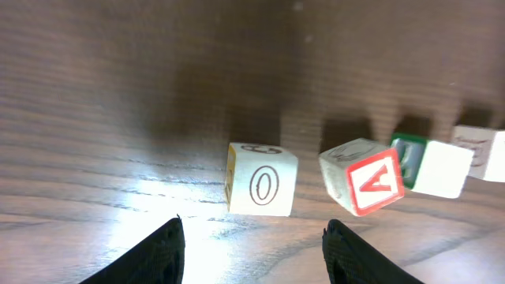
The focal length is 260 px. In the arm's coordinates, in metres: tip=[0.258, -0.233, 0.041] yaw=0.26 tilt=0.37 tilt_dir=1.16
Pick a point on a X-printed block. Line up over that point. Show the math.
X-printed block: at (435, 162)
Where the gripper would land: (239, 205)
Error right in the image: about 0.109 m
Error up in the image: about 0.017 m
Image right, in the arm's axes = (cos(yaw), sin(yaw)) = (cos(0.26), sin(0.26)) = (0.966, 0.257)
Image up, in the arm's axes = (-sin(yaw), cos(yaw)) = (-0.257, 0.966)
Move = error right * image right + error up * image up = 0.109 * (0.966, 0.257) + 0.017 * (-0.257, 0.966) = (0.101, 0.044) m
Target = tip + move = (0.258, -0.233) + (0.101, 0.044) = (0.359, -0.189) m
Distance to move = sqrt(0.101^2 + 0.044^2) = 0.110 m
Lined up before moving (within 0.02 m)? 0.110 >= 0.02, so no
